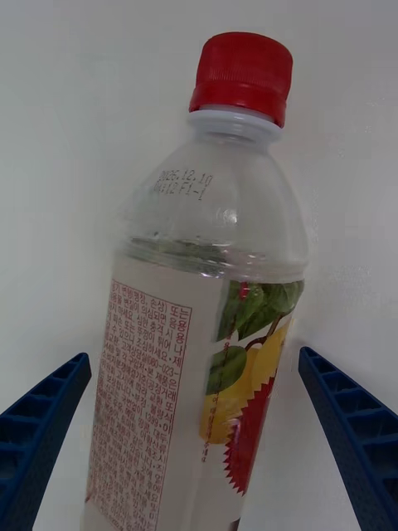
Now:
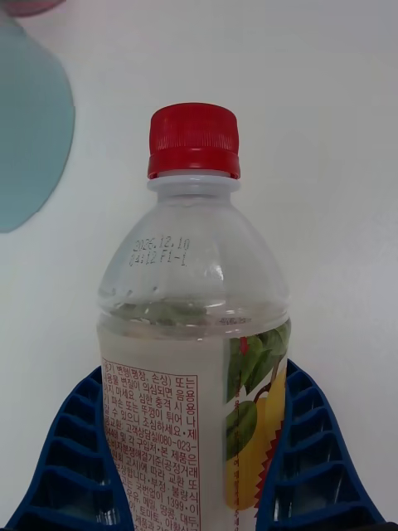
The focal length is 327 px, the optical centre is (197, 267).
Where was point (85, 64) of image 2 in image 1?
out of view
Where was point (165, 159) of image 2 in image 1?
moved
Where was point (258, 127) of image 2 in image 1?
out of view
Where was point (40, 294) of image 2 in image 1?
out of view
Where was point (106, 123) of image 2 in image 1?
out of view
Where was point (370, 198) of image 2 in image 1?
out of view
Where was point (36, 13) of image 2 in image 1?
out of view
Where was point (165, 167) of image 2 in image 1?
moved
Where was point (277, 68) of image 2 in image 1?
out of view
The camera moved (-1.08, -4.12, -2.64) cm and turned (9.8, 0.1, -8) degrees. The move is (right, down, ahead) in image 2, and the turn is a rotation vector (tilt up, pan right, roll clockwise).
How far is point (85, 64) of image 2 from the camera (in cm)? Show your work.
Same point in image 1: out of view, so can't triangulate
Depth by eye ≈ 23.1 cm
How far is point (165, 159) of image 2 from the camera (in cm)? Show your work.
Same point in image 1: it moved, so can't triangulate
Depth by eye ≈ 10.6 cm
